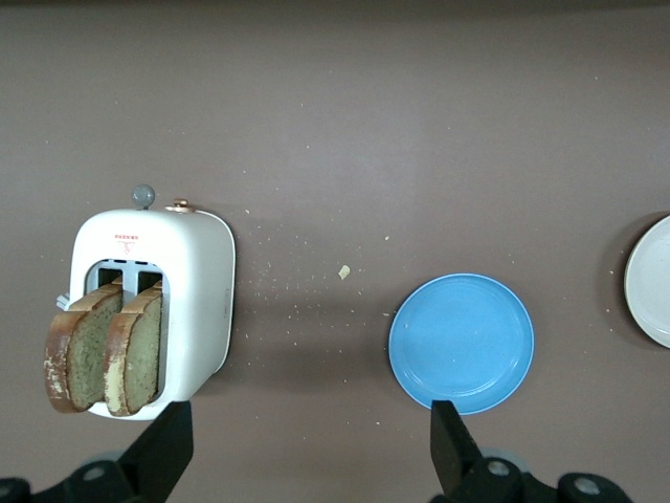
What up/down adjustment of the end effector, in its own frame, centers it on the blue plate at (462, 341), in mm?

Down 92 mm.

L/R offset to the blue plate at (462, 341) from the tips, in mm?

Right 183 mm.

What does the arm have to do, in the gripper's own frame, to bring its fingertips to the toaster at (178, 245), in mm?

Left 152 mm / up 51 mm / forward 251 mm.

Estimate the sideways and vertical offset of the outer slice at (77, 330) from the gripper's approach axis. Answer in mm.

Left 221 mm / down 20 mm.

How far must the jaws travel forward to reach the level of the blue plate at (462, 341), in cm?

39.8 cm.

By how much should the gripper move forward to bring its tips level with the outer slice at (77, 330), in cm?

19.0 cm.

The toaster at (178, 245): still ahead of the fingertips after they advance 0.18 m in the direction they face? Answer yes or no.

Yes.

